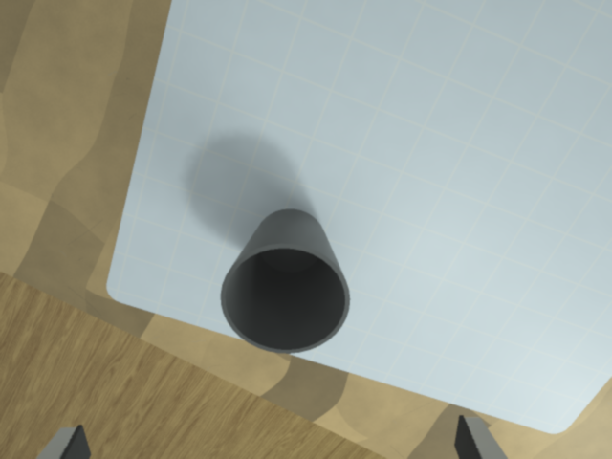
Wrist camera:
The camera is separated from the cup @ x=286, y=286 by 0.355 meters.
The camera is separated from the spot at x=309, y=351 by 0.408 meters.
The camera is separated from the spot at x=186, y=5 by 0.295 meters.
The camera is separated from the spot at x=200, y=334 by 0.401 meters.
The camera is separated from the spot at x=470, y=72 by 0.310 meters.
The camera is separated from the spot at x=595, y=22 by 0.297 meters.
